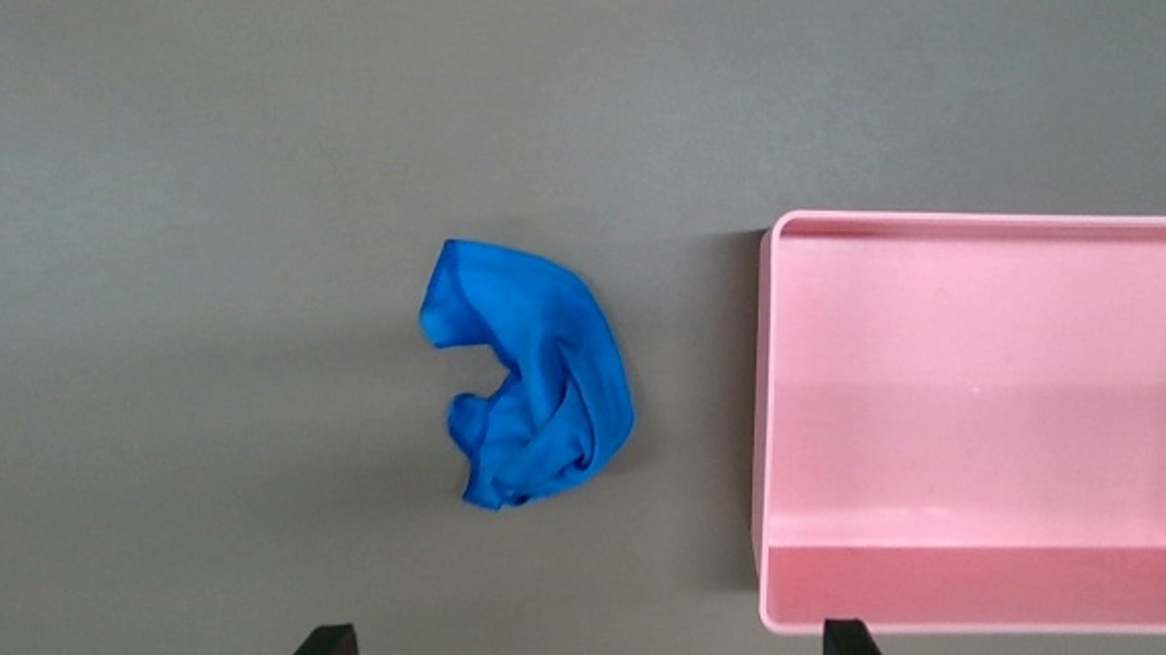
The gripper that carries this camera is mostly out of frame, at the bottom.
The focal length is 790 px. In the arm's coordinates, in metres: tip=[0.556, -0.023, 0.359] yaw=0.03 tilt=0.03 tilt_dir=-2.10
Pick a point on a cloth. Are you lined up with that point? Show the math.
Cloth: pixel (542, 437)
Where the gripper would land: (631, 361)
Error right in the image ≈ -0.055 m
Error up in the image ≈ -0.041 m
Image right, in the arm's axes = (cos(yaw), sin(yaw)) = (cos(0.03), sin(0.03)) = (1.000, 0.030)
Image up, in the arm's axes = (-sin(yaw), cos(yaw)) = (-0.030, 1.000)
Move = error right × image right + error up × image up = -0.055 × (1.000, 0.030) + (-0.041) × (-0.030, 1.000) = (-0.054, -0.043) m
New position = tip + move = (0.556, -0.023) + (-0.054, -0.043) = (0.502, -0.066) m
Length of the move = √((-0.054)² + (-0.043)²) = 0.069 m
Lined up (within 0.02 m)? 0.069 ≥ 0.02, so no
